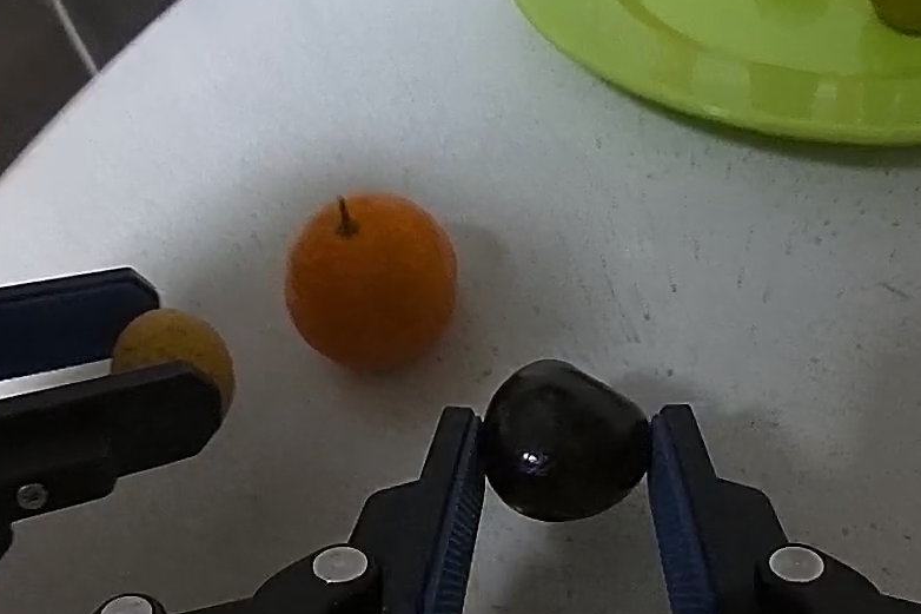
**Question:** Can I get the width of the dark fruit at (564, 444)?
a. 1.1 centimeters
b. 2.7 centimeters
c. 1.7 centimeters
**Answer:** b

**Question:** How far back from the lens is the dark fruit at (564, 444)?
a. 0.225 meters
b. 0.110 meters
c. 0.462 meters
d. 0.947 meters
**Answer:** b

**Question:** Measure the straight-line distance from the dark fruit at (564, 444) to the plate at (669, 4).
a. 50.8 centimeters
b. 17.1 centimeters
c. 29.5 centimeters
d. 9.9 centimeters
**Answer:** b

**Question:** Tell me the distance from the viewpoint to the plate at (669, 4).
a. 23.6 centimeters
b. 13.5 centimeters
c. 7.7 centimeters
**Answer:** a

